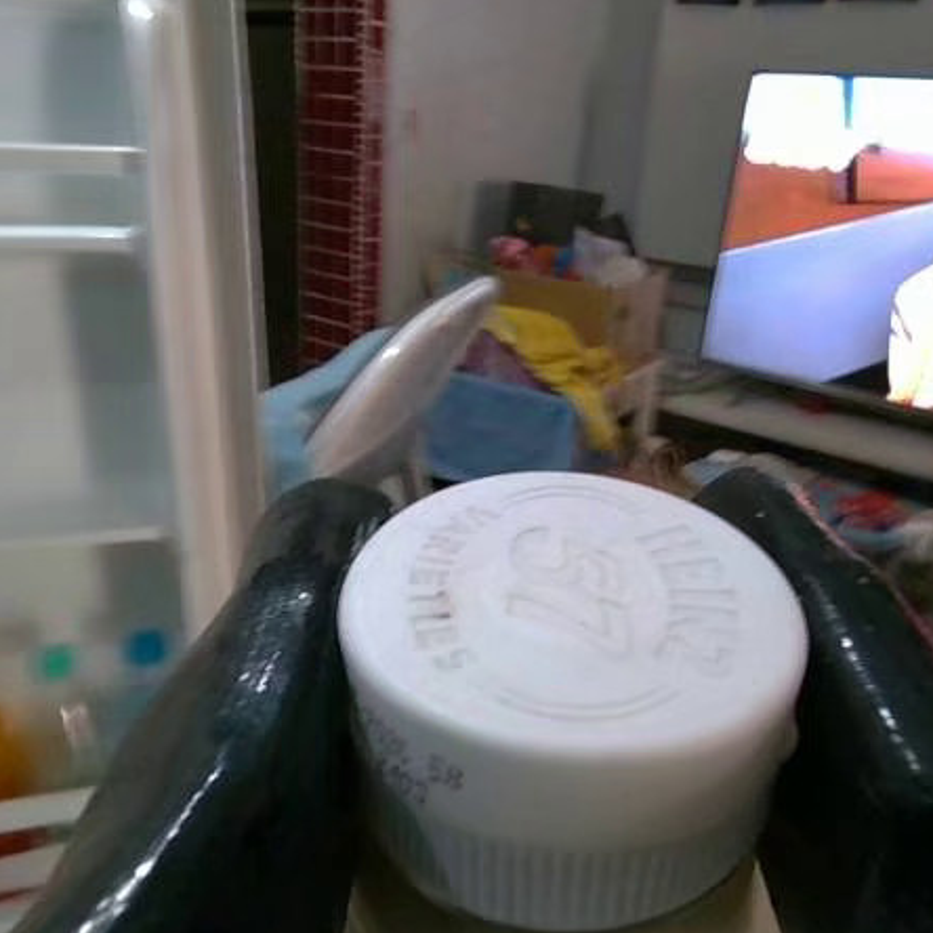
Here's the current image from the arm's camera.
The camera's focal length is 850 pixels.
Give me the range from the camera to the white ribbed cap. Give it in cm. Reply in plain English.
Close to 6 centimeters.

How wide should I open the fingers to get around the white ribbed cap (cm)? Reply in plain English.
3 centimeters wide.

